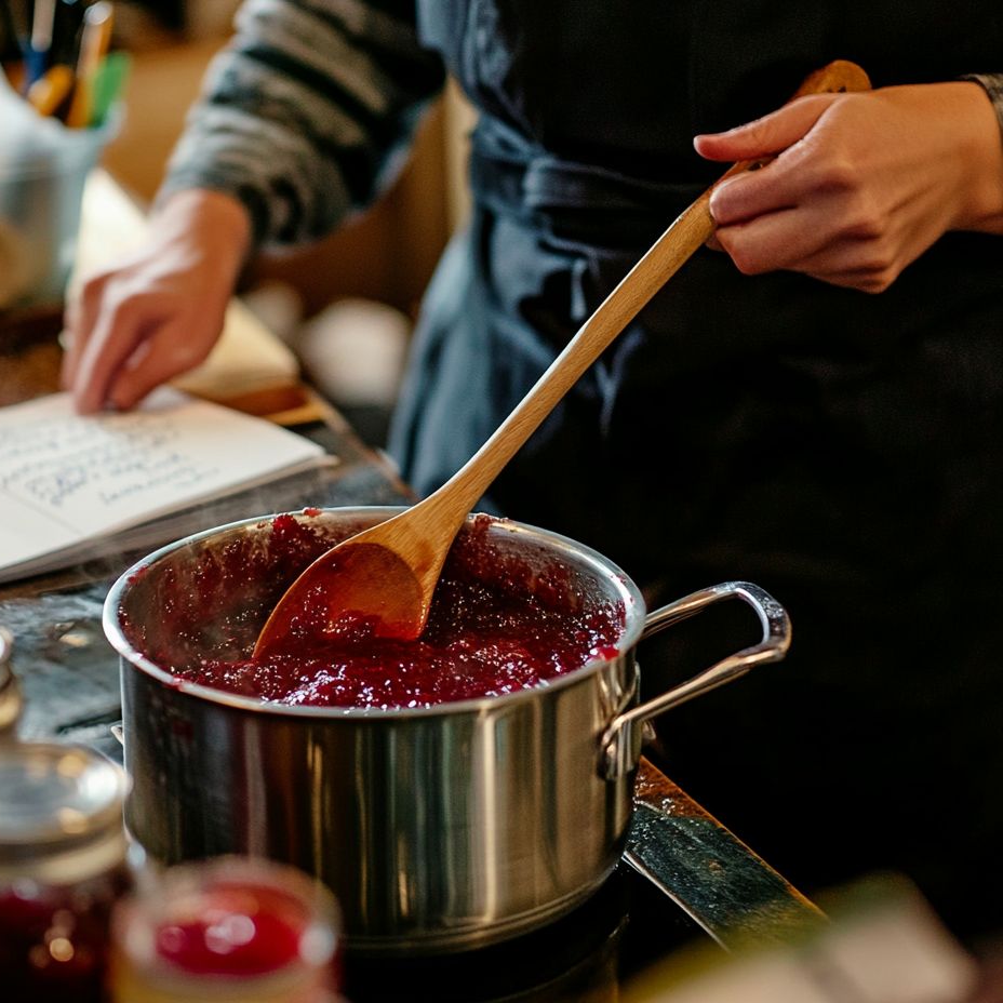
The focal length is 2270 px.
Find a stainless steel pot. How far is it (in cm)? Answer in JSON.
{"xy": [402, 770], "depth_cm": 81.9}
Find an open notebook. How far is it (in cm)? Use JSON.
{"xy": [21, 487], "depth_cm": 131.6}
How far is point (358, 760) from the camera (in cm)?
81.8
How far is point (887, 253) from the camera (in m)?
1.14
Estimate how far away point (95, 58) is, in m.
1.67
